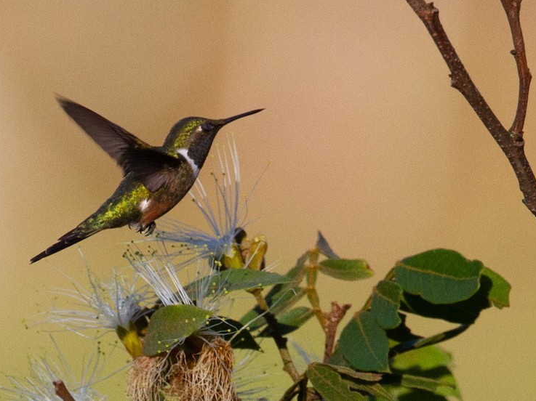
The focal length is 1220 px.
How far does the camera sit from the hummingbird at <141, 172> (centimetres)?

34.2 centimetres

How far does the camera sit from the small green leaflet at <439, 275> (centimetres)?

28.6 centimetres

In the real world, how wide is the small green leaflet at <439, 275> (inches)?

0.5 inches

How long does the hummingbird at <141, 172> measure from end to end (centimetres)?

7.8 centimetres

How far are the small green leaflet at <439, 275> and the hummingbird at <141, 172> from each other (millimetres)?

97 millimetres

